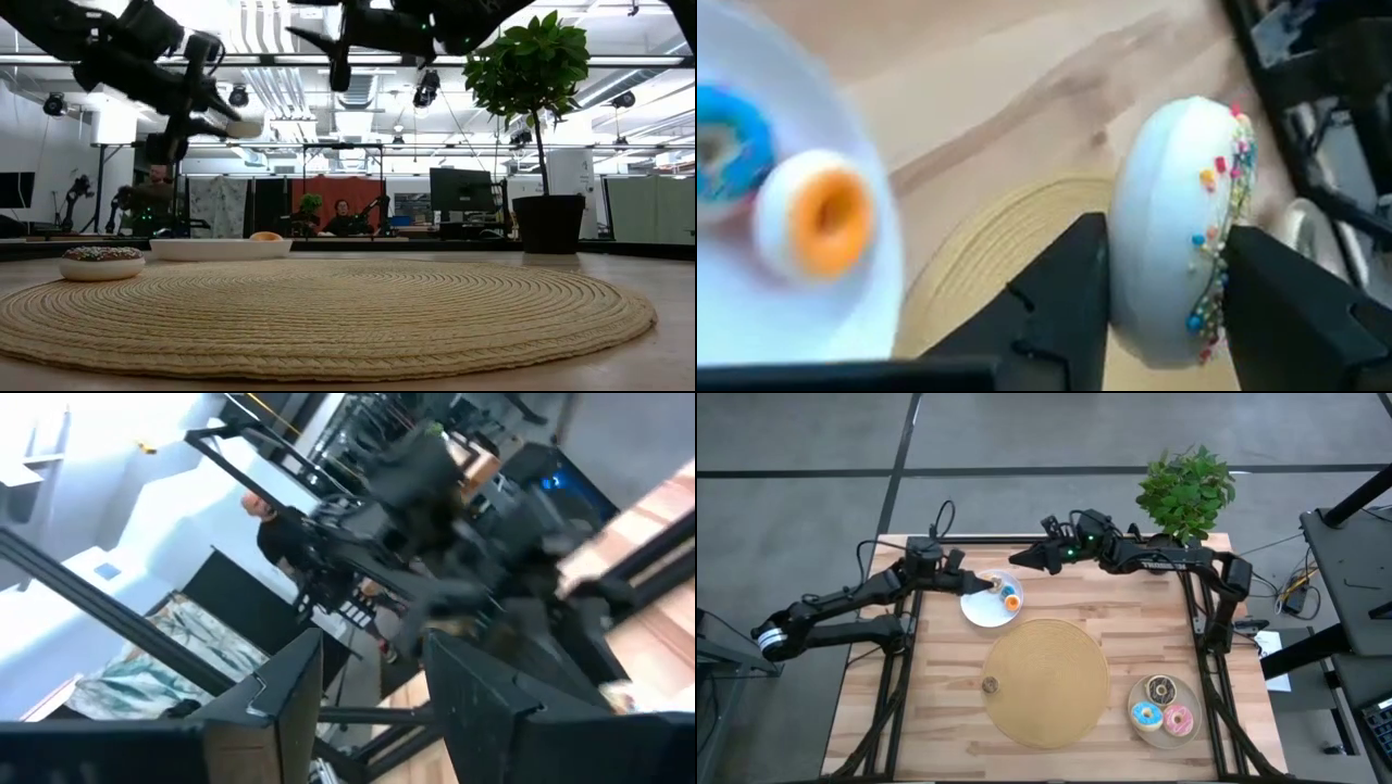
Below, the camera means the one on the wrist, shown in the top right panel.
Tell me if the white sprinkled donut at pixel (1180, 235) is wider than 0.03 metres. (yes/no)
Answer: No.
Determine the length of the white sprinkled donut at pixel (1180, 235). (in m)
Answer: About 0.045 metres.
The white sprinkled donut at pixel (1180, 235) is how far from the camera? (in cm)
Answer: About 9.2 centimetres.
